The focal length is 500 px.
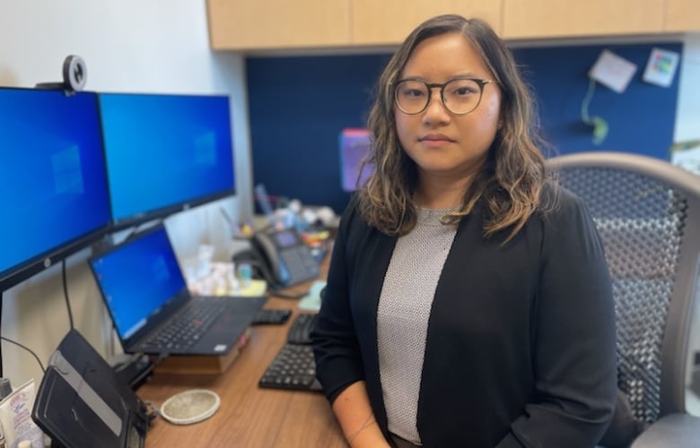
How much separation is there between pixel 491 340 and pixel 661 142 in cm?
180

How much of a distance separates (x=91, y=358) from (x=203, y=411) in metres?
0.26

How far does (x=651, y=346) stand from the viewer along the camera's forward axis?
3.53 ft

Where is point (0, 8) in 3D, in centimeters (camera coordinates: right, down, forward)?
(-69, -43, 99)

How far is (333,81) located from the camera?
2.37m

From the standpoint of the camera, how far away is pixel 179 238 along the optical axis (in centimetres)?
176

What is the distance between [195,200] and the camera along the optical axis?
5.15 ft

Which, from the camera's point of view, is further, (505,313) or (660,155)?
(660,155)

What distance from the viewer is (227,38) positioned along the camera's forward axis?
2.03 m

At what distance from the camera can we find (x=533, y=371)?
896 mm

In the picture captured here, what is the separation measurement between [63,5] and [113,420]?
37.0 inches

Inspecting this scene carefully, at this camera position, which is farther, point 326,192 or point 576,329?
point 326,192

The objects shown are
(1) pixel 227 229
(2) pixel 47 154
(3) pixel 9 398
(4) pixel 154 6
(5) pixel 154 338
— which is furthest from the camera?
(1) pixel 227 229

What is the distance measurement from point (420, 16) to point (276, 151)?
3.14 ft

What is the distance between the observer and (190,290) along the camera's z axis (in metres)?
1.55

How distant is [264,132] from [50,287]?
1478 mm

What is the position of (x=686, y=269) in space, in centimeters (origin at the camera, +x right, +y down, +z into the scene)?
(68, 9, 102)

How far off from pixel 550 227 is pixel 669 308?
1.31 feet

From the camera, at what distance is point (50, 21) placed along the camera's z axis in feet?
3.74

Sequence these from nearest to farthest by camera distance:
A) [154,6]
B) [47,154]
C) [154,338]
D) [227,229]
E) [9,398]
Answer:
[9,398] → [47,154] → [154,338] → [154,6] → [227,229]

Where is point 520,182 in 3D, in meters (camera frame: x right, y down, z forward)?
(0.31, -0.08, 0.92)

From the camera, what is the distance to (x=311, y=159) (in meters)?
2.47

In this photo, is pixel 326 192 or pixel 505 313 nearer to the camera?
pixel 505 313
